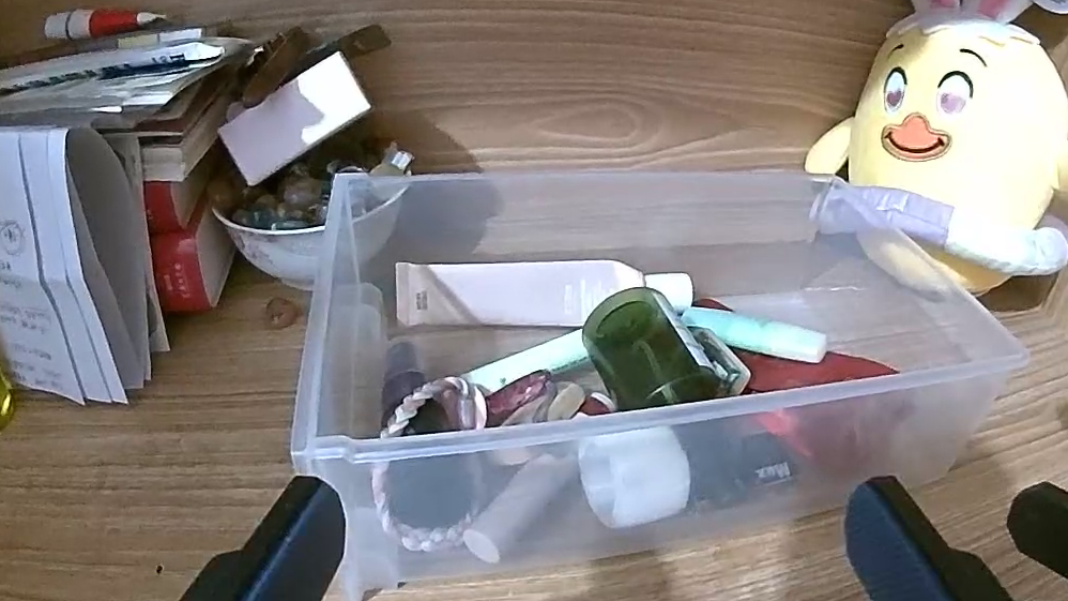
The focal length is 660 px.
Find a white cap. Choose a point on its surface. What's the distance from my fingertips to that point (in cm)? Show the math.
Where the fingertips would meet: pixel (594, 475), depth ≈ 13.1 cm
White cap: pixel (635, 478), depth ≈ 18.9 cm
Forward = object depth − fingertip depth = 18.9 − 13.1 = 5.8 cm
Right of the fingertips ≈ 1.2 cm
Down from the fingertips ≈ 1.7 cm
Distance = √(forward² + right² + down²) = √(5.8² + 1.2² + 1.7²) = 6.2 cm
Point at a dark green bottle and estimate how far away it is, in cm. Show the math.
Position in the image: (646, 357)
Edge pixels: (604, 385), (688, 331)
Span in the image = √((688 − 604)² + (385 − 331)²) = 100 px
Physical span ≈ 3.8 cm
Depth = focal length × physical span ÷ span in the image = 660 × 3.8 ÷ 100 = 25.1 cm
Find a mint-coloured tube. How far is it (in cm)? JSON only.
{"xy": [771, 337], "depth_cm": 29.2}
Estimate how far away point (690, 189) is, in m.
0.318
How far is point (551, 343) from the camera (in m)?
0.285
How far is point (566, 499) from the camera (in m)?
0.188
